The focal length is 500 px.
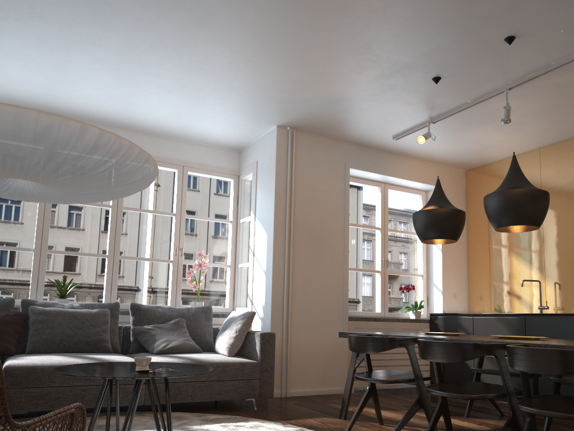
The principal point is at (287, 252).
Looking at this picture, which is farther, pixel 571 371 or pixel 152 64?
pixel 152 64

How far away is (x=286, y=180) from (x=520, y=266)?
9.59 ft

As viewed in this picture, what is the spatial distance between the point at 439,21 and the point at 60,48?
9.25 feet

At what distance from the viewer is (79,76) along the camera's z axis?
4.26 metres

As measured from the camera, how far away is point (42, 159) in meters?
2.34

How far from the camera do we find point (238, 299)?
18.4 metres

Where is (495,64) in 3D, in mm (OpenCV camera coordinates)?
(1636, -1475, 3893)

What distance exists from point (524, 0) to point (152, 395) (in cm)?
325

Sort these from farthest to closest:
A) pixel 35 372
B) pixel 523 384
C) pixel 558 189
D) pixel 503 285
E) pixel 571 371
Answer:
pixel 503 285, pixel 558 189, pixel 35 372, pixel 523 384, pixel 571 371

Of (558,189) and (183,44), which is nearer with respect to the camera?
(183,44)

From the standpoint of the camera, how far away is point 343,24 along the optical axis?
11.2 ft

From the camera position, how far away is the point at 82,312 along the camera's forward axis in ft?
14.1

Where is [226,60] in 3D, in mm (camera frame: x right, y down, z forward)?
(-480, -1526, 3946)

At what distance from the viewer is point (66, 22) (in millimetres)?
3480

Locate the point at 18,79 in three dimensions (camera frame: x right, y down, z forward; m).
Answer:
(-2.36, -1.52, 4.36)

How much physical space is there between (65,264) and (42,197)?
187 feet

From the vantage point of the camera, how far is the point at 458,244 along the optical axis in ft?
20.9

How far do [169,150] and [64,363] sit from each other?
9.38 ft

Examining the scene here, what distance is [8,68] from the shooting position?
417 cm

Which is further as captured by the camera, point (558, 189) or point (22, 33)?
point (558, 189)

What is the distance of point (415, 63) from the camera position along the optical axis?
3.90m

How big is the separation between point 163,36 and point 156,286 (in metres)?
52.4

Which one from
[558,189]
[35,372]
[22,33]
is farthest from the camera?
[558,189]
